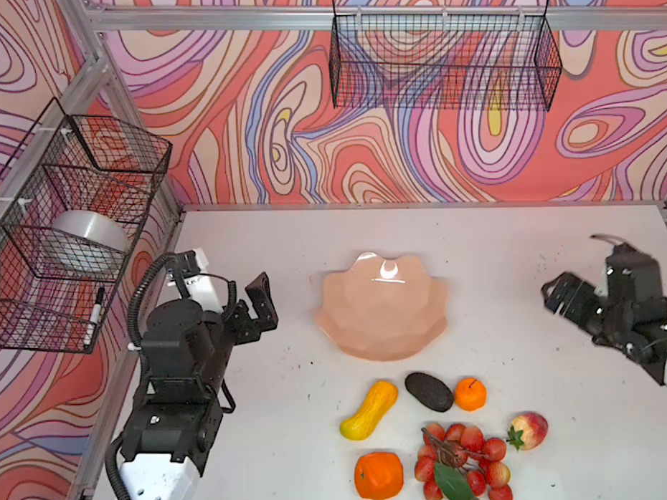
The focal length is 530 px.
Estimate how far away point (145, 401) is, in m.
0.566
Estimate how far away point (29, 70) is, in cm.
80.0
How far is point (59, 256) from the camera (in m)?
0.731
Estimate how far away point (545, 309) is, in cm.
81.0
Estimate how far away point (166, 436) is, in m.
0.519
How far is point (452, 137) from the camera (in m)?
1.154
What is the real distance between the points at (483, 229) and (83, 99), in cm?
83.6
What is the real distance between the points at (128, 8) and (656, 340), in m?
0.980
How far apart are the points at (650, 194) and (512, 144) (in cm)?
39.6
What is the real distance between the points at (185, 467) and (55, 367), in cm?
50.1
